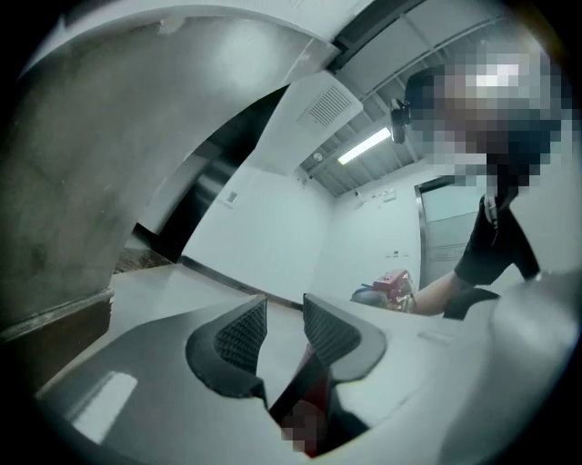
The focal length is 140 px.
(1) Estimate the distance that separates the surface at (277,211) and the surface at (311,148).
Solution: 1.39 meters
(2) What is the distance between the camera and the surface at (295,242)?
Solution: 2.95 meters
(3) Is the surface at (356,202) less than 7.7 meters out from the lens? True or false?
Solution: true
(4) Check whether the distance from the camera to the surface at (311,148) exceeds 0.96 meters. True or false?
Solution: true
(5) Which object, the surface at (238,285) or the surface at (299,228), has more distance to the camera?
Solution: the surface at (299,228)
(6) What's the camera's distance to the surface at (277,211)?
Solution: 2.85 meters
